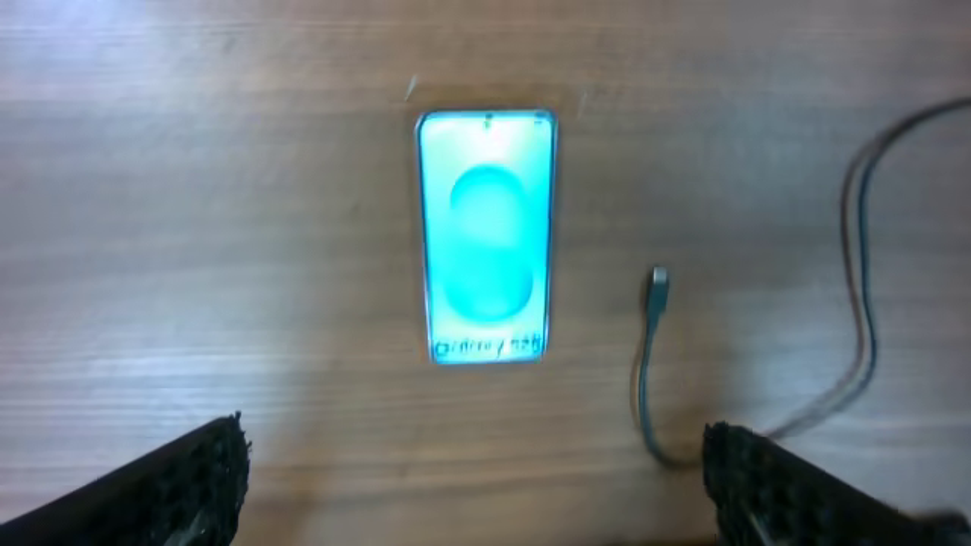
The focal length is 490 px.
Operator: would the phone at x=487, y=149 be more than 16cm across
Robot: no
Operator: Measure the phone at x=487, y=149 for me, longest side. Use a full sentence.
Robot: The real-world length of the phone at x=487, y=149 comes to approximately 15cm.
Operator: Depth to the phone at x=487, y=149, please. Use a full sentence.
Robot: From where the picture was taken, the phone at x=487, y=149 is about 25cm away.
